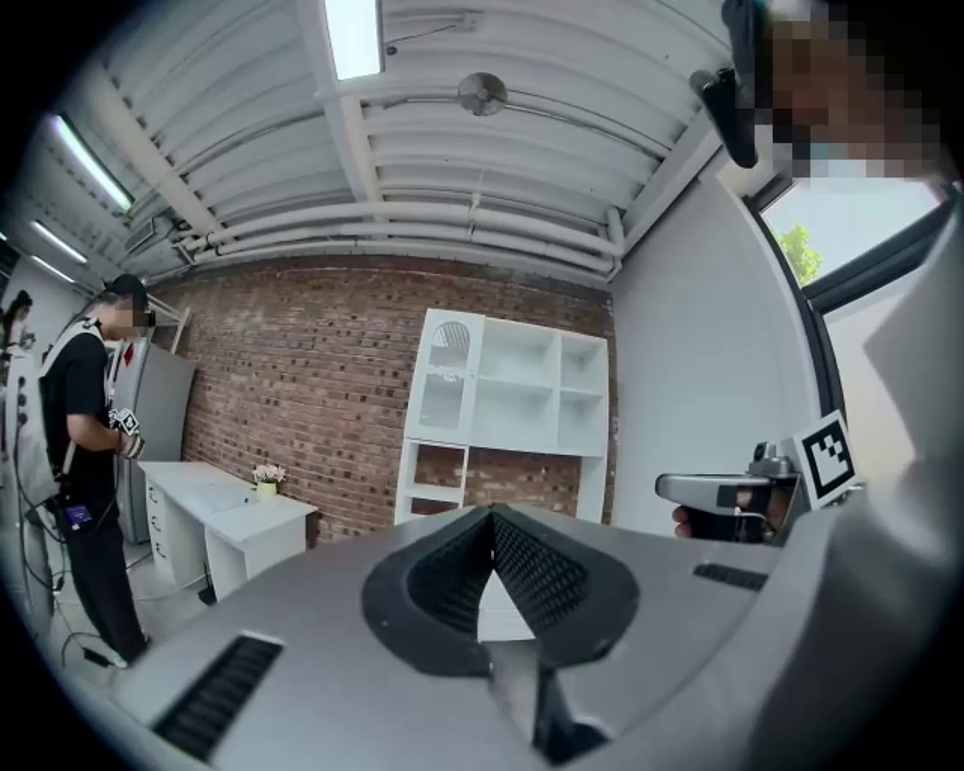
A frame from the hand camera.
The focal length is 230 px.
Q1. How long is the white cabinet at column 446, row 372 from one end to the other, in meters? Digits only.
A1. 0.616

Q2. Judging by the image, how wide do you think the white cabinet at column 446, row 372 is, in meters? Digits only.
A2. 0.286

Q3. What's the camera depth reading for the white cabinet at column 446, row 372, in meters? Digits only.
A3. 1.032

